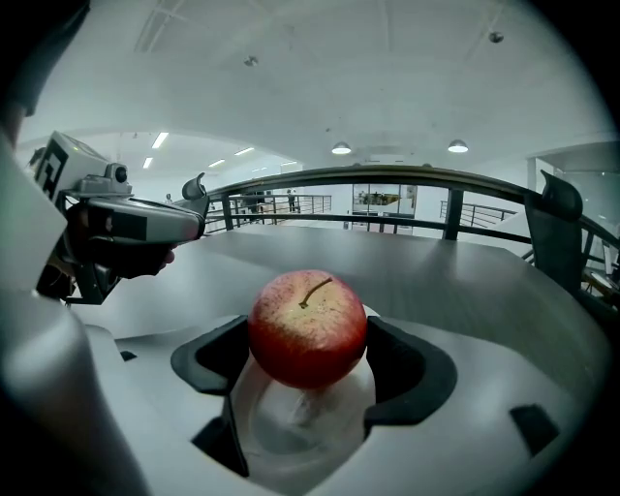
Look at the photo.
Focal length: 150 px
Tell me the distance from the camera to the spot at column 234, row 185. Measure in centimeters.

approx. 92 cm

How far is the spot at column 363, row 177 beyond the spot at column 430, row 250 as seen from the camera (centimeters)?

approx. 23 cm

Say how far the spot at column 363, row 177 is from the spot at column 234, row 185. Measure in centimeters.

approx. 84 cm

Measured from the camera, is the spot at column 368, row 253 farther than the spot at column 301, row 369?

yes

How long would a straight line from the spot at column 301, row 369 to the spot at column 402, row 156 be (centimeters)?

approx. 676 cm

